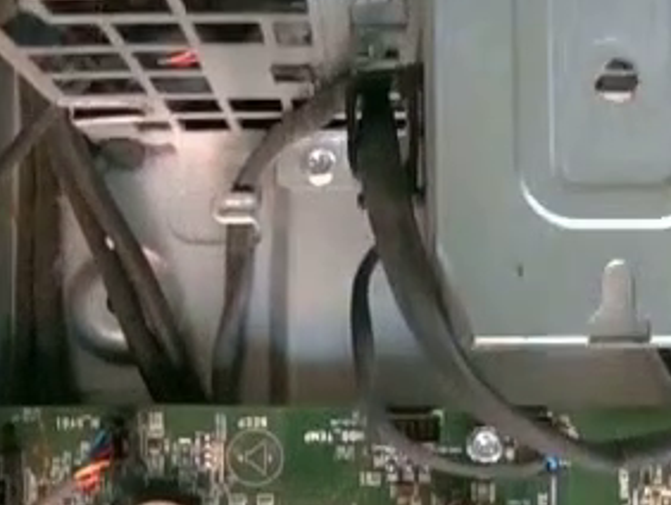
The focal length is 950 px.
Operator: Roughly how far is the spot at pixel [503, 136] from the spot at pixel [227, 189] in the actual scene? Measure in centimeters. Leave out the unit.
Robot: 10.9
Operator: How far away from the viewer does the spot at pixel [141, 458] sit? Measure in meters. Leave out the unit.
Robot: 0.205
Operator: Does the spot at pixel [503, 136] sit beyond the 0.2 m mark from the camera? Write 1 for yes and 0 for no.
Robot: 0
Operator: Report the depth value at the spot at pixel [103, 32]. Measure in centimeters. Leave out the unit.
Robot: 16.4
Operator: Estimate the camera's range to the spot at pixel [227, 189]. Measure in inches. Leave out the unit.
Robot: 9.0
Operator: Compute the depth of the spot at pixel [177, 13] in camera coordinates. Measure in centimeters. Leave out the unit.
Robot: 15.7
